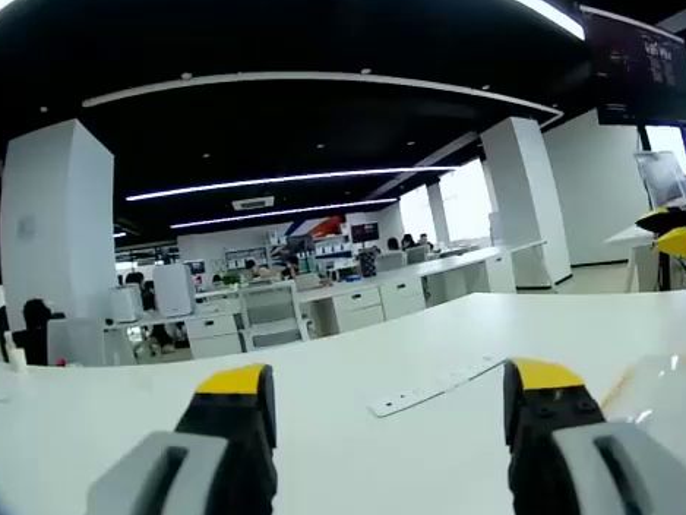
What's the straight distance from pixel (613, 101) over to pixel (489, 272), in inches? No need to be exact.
100 inches.
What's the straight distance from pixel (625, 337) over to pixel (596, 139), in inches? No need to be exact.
178 inches.
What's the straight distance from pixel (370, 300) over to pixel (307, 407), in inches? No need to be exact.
78 inches.
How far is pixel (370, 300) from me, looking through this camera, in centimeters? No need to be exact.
249 centimeters.
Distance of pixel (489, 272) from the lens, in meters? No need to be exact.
2.86 meters.
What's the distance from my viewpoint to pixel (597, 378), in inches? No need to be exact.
13 inches.
